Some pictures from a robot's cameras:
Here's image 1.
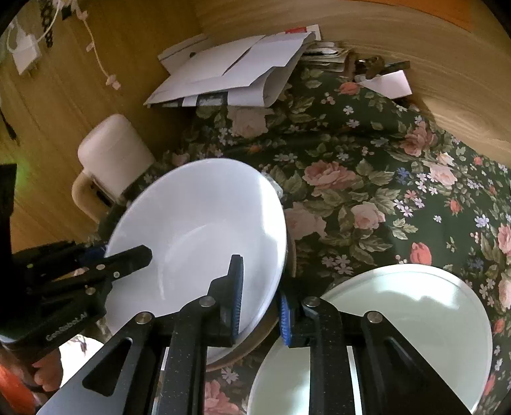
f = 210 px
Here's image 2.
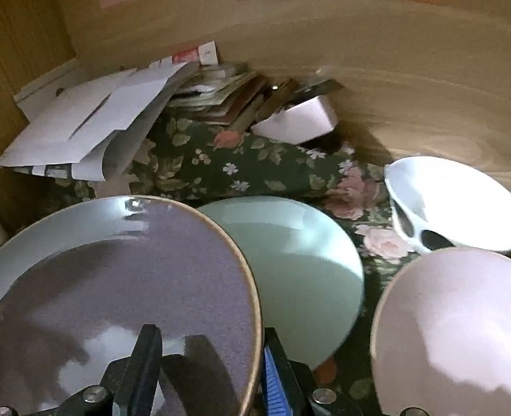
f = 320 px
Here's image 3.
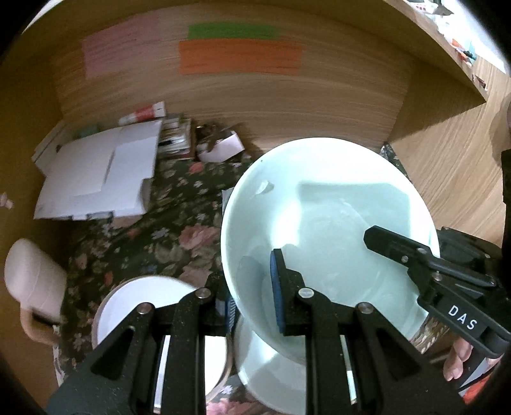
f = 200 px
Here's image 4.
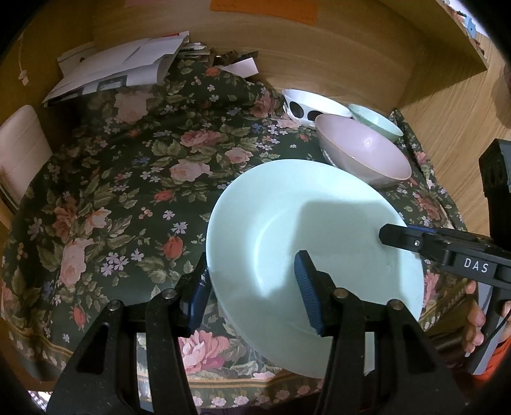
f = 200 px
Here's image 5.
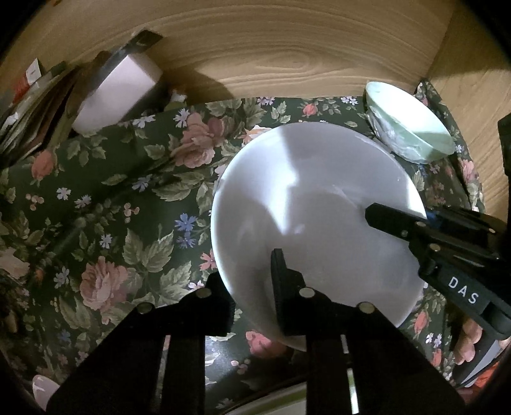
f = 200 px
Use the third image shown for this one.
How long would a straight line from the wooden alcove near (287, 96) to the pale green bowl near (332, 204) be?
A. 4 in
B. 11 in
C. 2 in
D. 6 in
B. 11 in
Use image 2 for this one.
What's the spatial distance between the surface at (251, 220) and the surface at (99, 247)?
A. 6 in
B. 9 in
A. 6 in
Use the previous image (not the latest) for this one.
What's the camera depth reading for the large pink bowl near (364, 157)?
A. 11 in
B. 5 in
A. 11 in
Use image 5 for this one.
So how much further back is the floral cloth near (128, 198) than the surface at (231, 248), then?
2 in
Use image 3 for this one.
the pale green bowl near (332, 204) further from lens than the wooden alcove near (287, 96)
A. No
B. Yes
A. No
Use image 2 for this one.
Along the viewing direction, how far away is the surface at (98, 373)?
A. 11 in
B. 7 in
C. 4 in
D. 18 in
C. 4 in
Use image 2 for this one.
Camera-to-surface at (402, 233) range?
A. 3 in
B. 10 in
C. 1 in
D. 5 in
B. 10 in
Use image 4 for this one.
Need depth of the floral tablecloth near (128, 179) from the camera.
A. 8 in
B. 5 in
A. 8 in
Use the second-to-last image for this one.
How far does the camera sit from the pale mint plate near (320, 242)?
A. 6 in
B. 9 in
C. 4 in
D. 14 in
A. 6 in
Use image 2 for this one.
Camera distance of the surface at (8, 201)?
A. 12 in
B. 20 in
A. 12 in
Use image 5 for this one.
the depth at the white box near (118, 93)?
4 in
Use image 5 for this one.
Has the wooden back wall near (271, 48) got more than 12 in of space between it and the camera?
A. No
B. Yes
A. No
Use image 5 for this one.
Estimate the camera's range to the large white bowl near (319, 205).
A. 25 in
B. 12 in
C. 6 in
C. 6 in
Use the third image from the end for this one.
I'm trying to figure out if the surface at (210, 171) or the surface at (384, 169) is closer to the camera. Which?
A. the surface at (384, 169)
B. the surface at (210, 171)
A. the surface at (384, 169)
